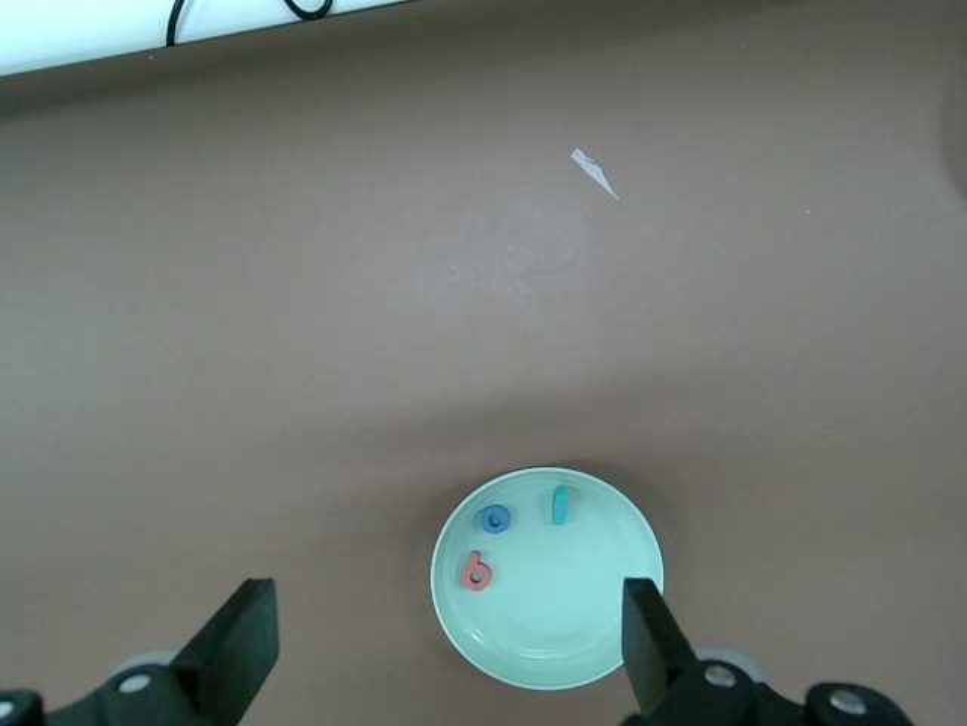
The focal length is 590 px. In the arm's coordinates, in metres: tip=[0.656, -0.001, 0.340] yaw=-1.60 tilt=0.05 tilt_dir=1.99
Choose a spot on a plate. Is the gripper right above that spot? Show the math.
Plate: at (565, 613)
Going straight down, the gripper lands at: (494, 397)
Gap right in the picture ≈ 0.061 m
Gap up in the picture ≈ -0.193 m
Picture right, in the arm's axes = (cos(yaw), sin(yaw)) = (cos(-1.60), sin(-1.60)) = (-0.029, -1.000)
Picture up, in the arm's axes = (-sin(yaw), cos(yaw)) = (1.000, -0.029)
Move = gap right × picture right + gap up × picture up = 0.061 × (-0.029, -1.000) + (-0.193) × (1.000, -0.029) = (-0.195, -0.055) m
Goal = tip + move = (0.656, -0.001) + (-0.195, -0.055) = (0.461, -0.056) m
Distance to move = √((-0.195)² + (-0.055)²) = 0.203 m
Lined up (within 0.02 m)? 0.203 ≥ 0.02, so no
